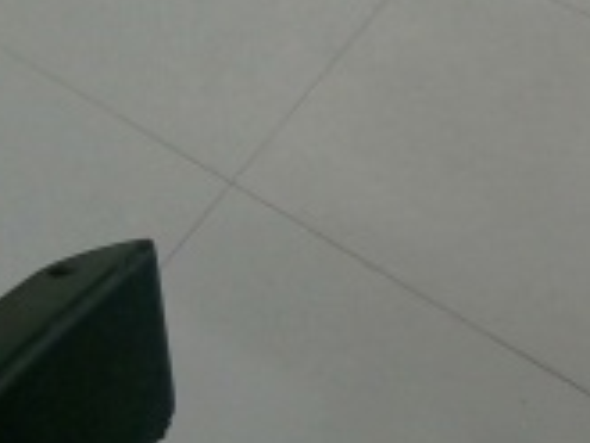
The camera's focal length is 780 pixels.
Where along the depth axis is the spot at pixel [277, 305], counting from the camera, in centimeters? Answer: 18.9
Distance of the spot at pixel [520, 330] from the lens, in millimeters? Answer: 172
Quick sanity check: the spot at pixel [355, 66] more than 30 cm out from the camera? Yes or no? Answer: no
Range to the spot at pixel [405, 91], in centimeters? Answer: 20.7
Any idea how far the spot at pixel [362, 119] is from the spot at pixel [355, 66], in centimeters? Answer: 1.7
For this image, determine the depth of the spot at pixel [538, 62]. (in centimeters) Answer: 20.1
